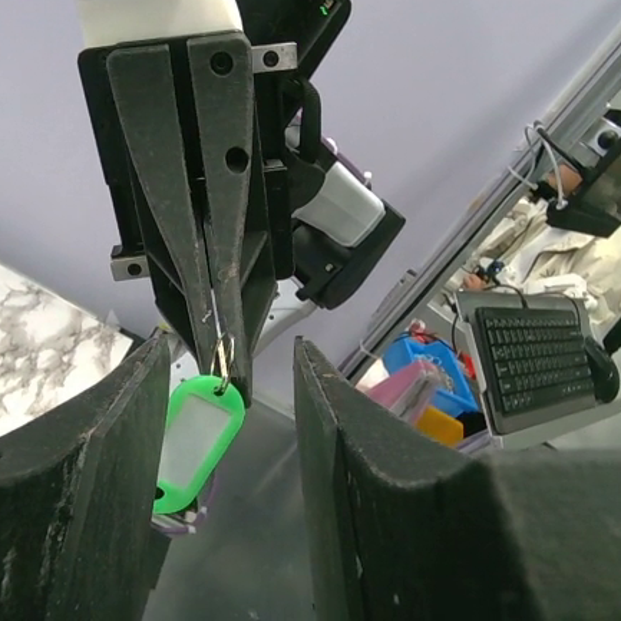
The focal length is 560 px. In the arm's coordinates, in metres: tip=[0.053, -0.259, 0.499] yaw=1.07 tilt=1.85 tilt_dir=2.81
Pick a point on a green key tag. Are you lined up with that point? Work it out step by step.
Green key tag: at (204, 420)
Going straight down, the gripper lands at: (204, 391)
Gap right in the picture ≈ 0.003 m
Gap up in the picture ≈ -0.004 m
Picture right, in the arm's axes = (cos(yaw), sin(yaw)) = (cos(1.07), sin(1.07)) = (0.480, 0.877)
Picture up, in the arm's axes = (-sin(yaw), cos(yaw)) = (-0.877, 0.480)
Move = gap right × picture right + gap up × picture up = 0.003 × (0.480, 0.877) + (-0.004) × (-0.877, 0.480) = (0.005, 0.001) m
New position = tip + move = (0.053, -0.259) + (0.005, 0.001) = (0.058, -0.258) m
Distance to move = √(0.005² + 0.001²) = 0.005 m
Lined up (within 0.02 m)? 0.005 < 0.02, so yes
